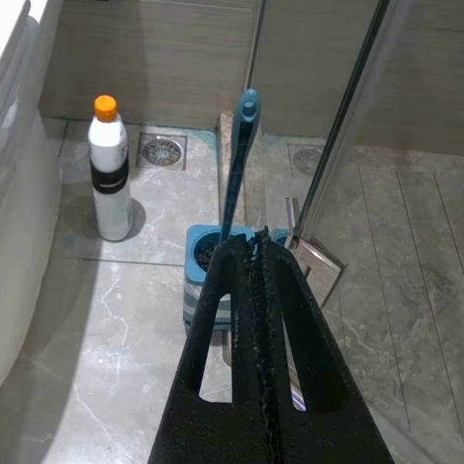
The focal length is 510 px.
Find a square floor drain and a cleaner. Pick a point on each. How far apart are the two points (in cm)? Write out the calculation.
Square floor drain: pixel (162, 148), depth: about 102.5 cm
Cleaner: pixel (106, 134), depth: about 71.9 cm
Offset in the image plane: about 8.2 cm
Depth offset = 102.5 - 71.9 = 30.6 cm
Total distance = sqrt(offset in the image plane^2 + depth offset^2) = sqrt(8.2^2 + 30.6^2) = 31.7 cm
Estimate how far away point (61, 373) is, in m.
0.758
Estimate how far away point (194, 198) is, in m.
0.969
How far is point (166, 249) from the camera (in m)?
0.898
